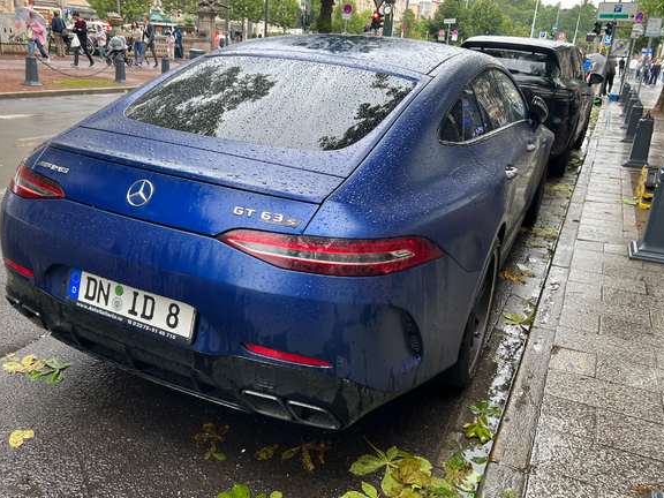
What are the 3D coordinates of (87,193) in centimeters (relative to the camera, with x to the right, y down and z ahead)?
(-92, -21, 235)

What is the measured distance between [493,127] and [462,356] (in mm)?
1364

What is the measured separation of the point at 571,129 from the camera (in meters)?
8.44

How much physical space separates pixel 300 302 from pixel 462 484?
1.11 metres

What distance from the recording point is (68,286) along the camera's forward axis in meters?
2.39

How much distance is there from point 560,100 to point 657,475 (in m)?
6.09

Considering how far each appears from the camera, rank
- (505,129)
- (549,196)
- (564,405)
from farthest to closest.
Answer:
1. (549,196)
2. (505,129)
3. (564,405)

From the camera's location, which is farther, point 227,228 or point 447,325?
point 447,325

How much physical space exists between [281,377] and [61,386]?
1.44m

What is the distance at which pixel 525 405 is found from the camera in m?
3.17

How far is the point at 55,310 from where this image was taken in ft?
8.07

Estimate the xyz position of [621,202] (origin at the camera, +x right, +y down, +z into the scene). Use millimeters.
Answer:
(3567, -575, 7779)

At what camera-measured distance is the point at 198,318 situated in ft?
7.18

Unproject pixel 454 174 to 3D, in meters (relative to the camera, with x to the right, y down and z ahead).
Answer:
(0.53, -0.32, 2.71)

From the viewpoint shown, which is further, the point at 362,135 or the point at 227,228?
the point at 362,135

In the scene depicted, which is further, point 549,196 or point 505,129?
point 549,196

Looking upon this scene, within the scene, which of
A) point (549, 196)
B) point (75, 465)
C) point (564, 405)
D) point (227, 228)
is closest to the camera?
point (227, 228)

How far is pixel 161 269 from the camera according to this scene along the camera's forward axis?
216 cm

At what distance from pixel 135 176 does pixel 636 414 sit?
260 cm

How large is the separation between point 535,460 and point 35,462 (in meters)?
2.06

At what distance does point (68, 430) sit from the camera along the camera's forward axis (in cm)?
269

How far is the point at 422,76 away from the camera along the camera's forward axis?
9.56ft

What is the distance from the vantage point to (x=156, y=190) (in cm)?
224
